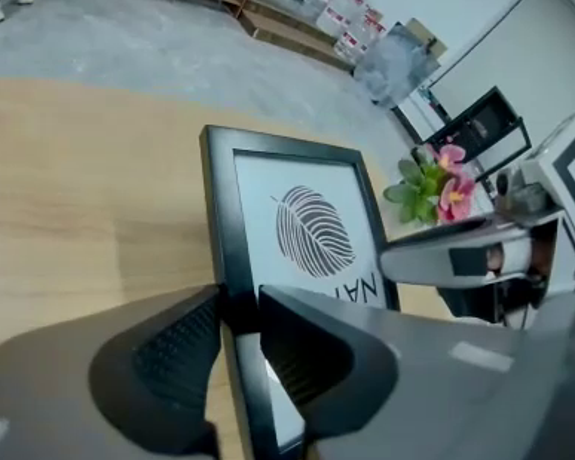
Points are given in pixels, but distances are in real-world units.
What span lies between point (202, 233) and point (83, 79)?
94.1 centimetres

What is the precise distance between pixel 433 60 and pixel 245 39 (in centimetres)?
191.9

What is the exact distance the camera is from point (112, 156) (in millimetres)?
148

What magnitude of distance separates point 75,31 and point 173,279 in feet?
4.398

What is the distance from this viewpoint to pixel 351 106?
5.735 ft

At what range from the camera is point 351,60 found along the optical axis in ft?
6.831

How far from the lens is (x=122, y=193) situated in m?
0.149

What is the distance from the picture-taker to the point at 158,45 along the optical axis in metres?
0.752

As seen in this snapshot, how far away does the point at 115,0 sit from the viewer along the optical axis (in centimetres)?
64.6

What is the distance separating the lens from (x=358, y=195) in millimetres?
156

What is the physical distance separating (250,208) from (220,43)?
1518 mm

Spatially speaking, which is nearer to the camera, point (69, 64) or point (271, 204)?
point (271, 204)

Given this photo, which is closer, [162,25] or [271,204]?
[271,204]

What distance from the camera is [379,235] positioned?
16.0cm

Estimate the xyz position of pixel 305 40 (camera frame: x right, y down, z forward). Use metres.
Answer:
(0.243, -1.718, 1.623)

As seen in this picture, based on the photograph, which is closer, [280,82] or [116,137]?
[116,137]

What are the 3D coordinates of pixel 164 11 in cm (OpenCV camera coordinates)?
(-75.0, -140.4, 85.8)

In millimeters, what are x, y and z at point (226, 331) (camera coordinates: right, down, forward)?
(-29, 52, 108)

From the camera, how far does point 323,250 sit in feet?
0.450

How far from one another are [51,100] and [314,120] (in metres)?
1.330

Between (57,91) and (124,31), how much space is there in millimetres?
1159

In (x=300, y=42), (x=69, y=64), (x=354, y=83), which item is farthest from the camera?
(x=354, y=83)

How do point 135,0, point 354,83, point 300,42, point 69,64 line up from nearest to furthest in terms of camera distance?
point 69,64, point 135,0, point 300,42, point 354,83
